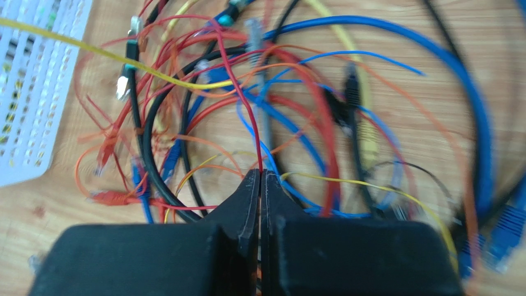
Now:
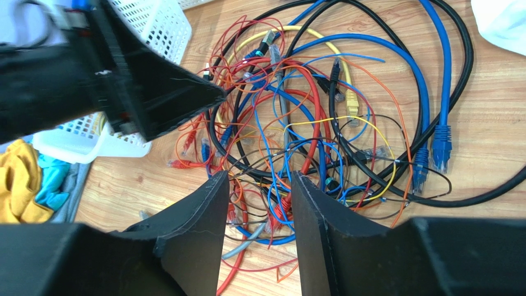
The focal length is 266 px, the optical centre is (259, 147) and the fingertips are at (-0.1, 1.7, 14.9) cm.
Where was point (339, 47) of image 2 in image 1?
[357, 39]
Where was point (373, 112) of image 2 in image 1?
[403, 160]
